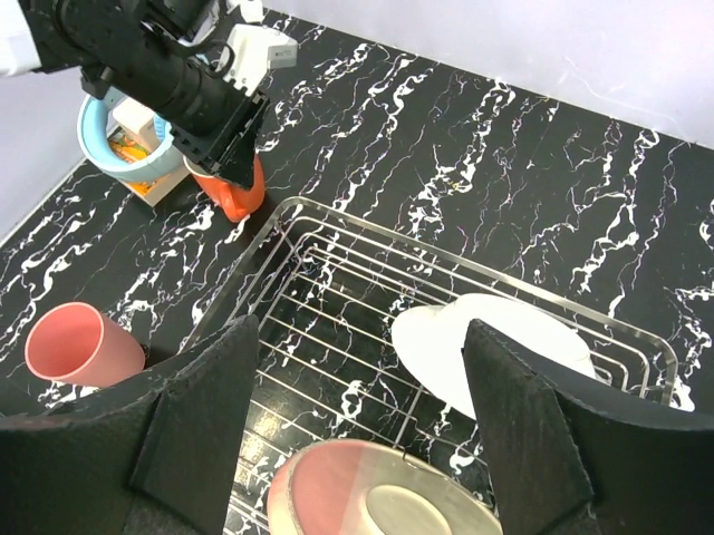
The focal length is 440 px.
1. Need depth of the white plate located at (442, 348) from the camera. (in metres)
The camera is 0.342 m from the white plate located at (442, 348).
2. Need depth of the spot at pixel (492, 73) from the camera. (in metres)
The camera is 0.665 m from the spot at pixel (492, 73).
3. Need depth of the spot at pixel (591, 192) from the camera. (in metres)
The camera is 0.571 m from the spot at pixel (591, 192).
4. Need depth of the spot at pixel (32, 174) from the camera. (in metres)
The camera is 0.650 m from the spot at pixel (32, 174).
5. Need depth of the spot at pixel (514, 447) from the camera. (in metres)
The camera is 0.098 m from the spot at pixel (514, 447).
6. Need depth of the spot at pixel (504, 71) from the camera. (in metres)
The camera is 0.653 m from the spot at pixel (504, 71).
